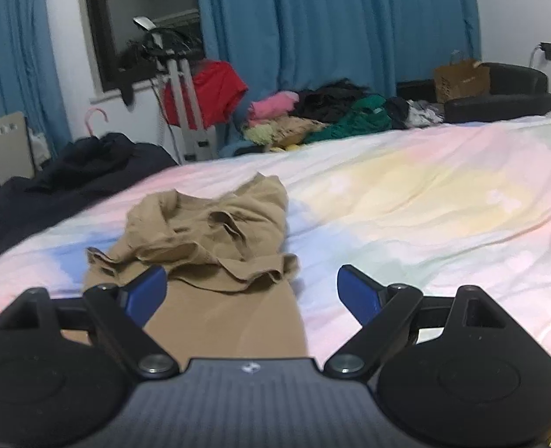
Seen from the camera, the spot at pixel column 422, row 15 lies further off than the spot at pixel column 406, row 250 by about 0.96 m.
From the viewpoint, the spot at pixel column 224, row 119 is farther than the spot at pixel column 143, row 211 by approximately 0.89 m.
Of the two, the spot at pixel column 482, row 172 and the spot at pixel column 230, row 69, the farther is the spot at pixel column 230, row 69.
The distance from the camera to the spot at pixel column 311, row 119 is 1.35 m.
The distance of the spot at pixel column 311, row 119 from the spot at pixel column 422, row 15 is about 0.92 m.
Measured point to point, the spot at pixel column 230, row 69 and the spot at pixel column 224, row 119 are 0.22 m apart.
